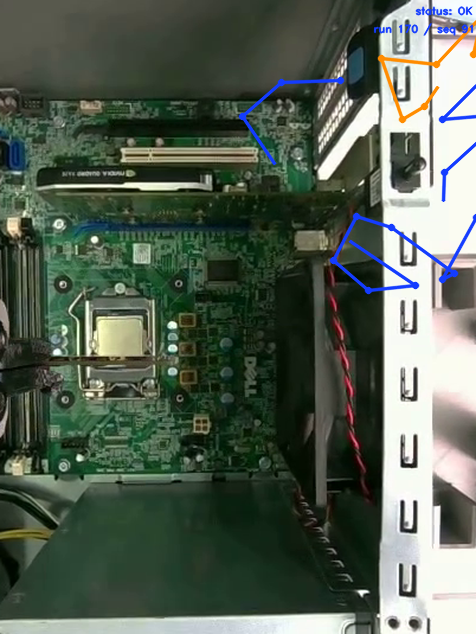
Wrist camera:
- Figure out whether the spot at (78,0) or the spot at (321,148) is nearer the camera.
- the spot at (78,0)
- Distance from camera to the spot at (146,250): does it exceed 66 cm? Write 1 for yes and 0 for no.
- 0
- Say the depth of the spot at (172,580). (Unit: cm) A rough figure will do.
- about 19 cm
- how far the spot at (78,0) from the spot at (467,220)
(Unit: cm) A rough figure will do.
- about 27 cm
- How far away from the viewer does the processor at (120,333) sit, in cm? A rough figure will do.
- about 30 cm
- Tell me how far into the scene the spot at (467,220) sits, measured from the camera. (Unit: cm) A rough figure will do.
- about 33 cm
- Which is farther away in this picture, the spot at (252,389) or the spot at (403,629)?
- the spot at (252,389)
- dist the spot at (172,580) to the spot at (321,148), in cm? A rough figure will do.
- about 25 cm
